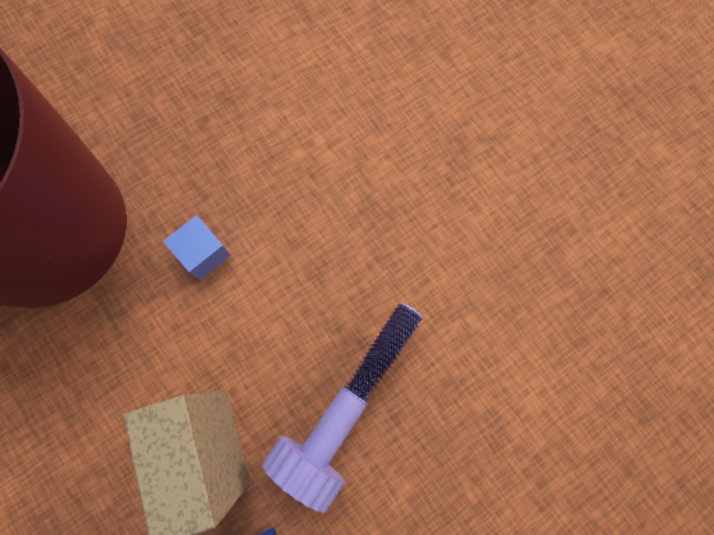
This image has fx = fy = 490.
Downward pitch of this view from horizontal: 77 degrees
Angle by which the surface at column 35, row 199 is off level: 87 degrees
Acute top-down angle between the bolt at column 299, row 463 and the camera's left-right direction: 56 degrees
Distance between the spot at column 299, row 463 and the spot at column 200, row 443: 2 inches
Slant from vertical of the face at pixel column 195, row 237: 90 degrees
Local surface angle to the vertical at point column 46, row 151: 3 degrees
